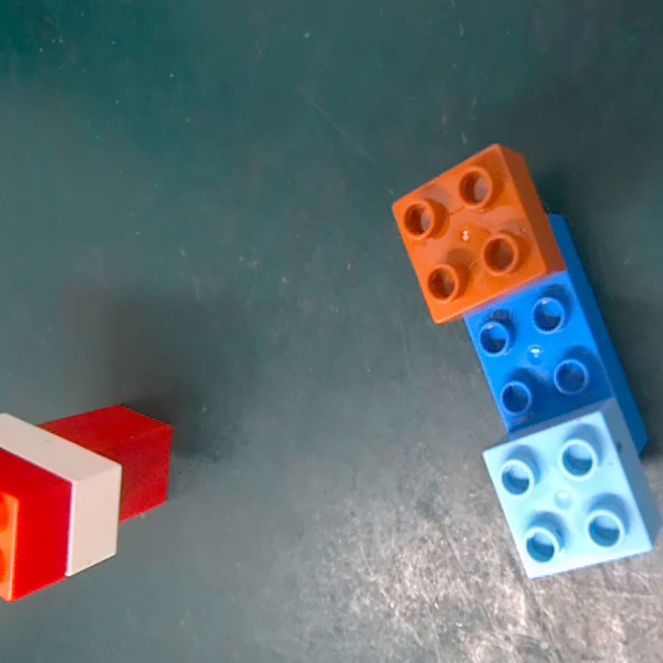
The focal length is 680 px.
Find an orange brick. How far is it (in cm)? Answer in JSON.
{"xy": [474, 228], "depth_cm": 16.8}
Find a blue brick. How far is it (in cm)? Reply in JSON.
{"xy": [568, 476], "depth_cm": 15.9}
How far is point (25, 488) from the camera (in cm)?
21.0
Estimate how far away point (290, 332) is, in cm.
24.4
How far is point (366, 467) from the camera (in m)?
0.235
